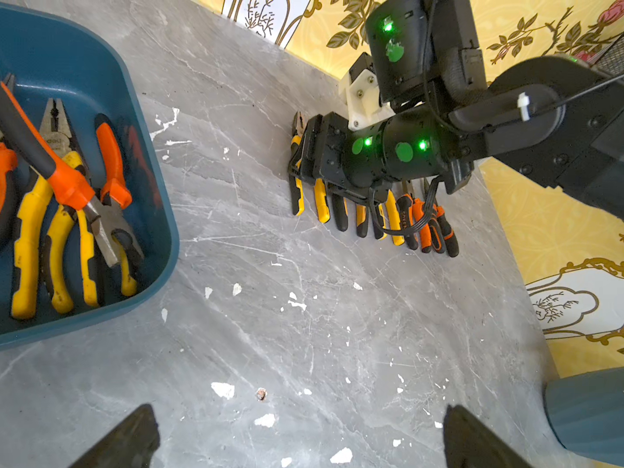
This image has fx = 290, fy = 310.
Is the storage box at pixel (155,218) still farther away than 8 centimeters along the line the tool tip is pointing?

yes

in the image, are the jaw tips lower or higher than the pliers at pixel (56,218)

lower

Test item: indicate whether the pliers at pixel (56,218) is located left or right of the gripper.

left

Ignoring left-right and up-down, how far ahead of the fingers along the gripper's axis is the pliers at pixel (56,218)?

~0.158 meters

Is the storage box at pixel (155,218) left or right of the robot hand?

left

